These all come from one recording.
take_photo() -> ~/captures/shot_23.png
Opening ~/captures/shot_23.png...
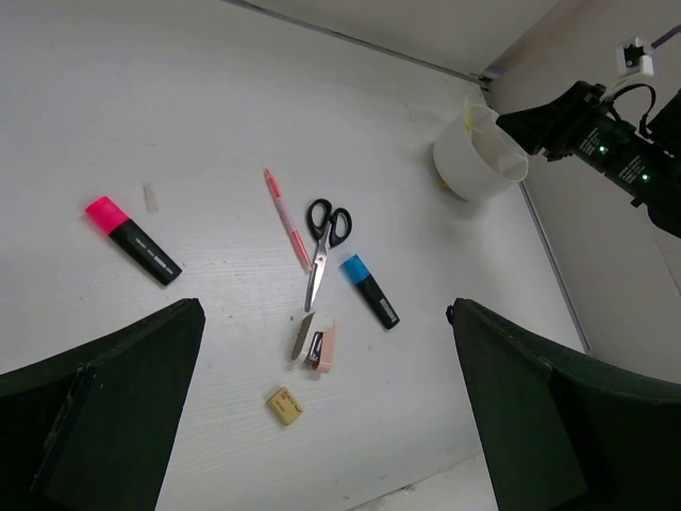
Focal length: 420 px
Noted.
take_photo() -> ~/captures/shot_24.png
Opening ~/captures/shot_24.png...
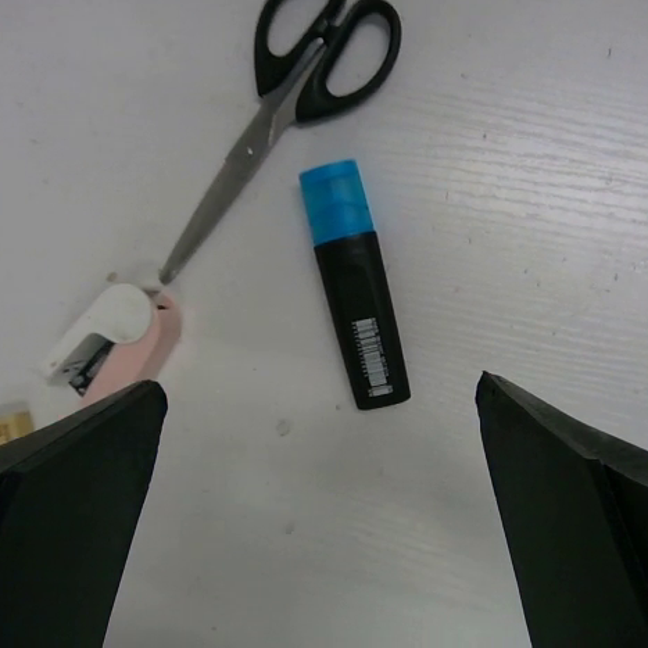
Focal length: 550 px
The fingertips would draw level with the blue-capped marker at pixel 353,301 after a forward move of 2.8 inches.
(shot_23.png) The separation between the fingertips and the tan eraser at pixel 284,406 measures 12.1 inches.
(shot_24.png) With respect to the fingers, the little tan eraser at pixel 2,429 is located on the left.
